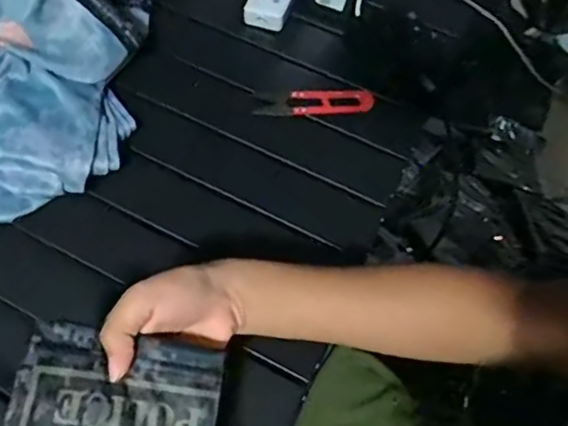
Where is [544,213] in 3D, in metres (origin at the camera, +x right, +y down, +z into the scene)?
(0.421, 0.000, 0.999)

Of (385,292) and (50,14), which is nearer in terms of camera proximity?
(385,292)

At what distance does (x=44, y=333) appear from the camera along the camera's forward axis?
1.027ft

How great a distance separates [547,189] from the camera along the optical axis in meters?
1.04

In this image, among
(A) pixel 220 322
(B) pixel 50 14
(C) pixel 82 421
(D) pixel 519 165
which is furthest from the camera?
(D) pixel 519 165

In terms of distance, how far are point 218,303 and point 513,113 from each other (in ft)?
2.92

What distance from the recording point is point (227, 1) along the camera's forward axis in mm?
618

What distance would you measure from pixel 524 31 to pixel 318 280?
38.44 inches

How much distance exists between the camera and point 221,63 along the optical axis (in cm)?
57.6

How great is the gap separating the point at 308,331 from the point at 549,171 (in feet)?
2.65

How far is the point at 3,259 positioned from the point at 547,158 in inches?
37.07

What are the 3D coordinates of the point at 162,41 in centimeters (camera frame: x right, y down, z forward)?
(-12.3, -17.4, 56.7)

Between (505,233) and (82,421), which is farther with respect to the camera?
(505,233)

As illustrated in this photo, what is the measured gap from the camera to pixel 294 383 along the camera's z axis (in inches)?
17.72

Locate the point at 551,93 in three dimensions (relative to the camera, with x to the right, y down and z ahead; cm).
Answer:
(49.5, -22.4, 113.9)

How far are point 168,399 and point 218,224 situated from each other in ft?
0.61

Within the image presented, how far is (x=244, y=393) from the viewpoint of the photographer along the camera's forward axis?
437mm

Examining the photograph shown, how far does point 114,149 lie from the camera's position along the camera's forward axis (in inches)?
19.23

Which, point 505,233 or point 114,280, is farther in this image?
point 505,233

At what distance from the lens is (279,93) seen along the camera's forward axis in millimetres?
573

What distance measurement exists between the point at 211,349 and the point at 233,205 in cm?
17.6

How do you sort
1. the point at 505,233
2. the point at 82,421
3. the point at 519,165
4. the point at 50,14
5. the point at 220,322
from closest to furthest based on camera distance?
the point at 82,421 → the point at 220,322 → the point at 50,14 → the point at 505,233 → the point at 519,165

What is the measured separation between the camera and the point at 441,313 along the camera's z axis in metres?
0.40
